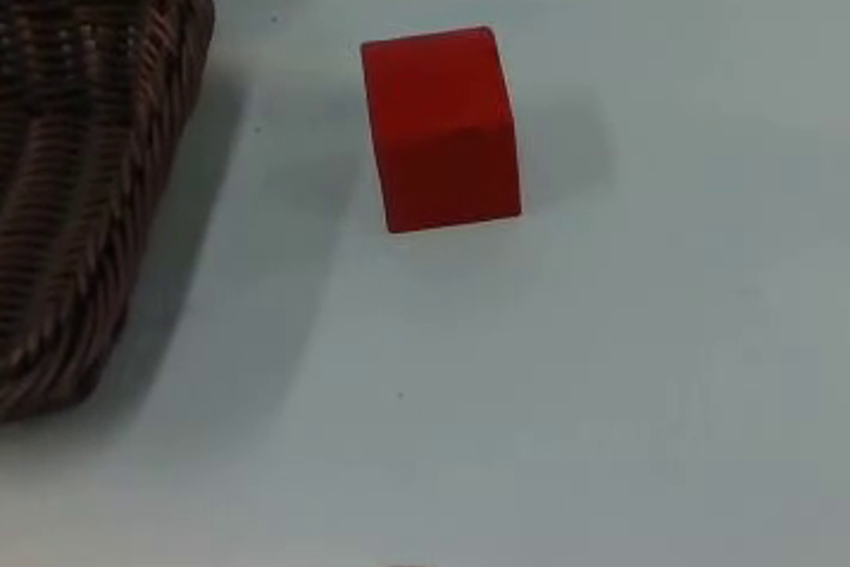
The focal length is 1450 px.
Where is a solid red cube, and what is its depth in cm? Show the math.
Location: (436, 98)
Edge pixels: (429, 36), (455, 222)
Apparent size = √((455 − 429)² + (222 − 36)²) = 188 px
Real size ≈ 6.5 cm
Distance from the camera = focal length × real size / apparent size = 1450 × 6.5 / 188 = 50.1 cm
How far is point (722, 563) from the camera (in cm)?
42.5
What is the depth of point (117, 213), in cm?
44.7
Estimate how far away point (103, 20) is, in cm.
52.7
